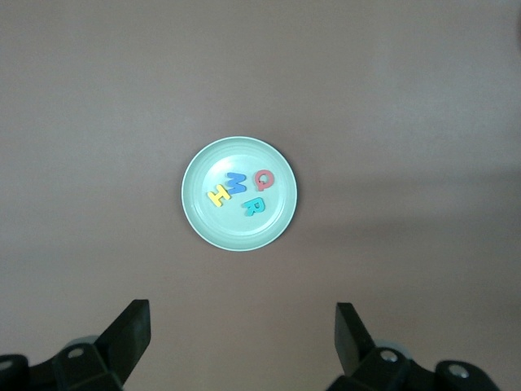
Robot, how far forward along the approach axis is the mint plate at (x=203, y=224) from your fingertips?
The mint plate at (x=203, y=224) is 40.0 cm ahead.

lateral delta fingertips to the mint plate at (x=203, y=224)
It's 9.6 cm to the left.

